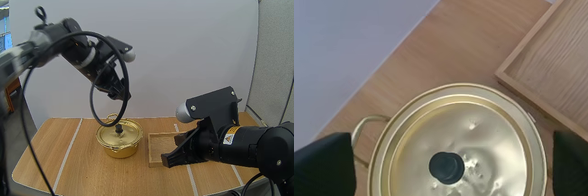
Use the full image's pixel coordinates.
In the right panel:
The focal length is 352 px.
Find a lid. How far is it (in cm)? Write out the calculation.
Location: (483, 191)
Opposite edges: (369, 179), (546, 179)
Size in the image = 546 - 369 = 177 px
Real size ≈ 16.8 cm
Distance from the camera = focal length * real size / size in the image = 352 * 16.8 / 177 = 33.4 cm
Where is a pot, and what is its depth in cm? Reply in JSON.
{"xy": [379, 191], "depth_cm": 32.9}
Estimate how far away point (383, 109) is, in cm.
44.7
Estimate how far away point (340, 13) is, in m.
0.380
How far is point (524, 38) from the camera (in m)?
0.417
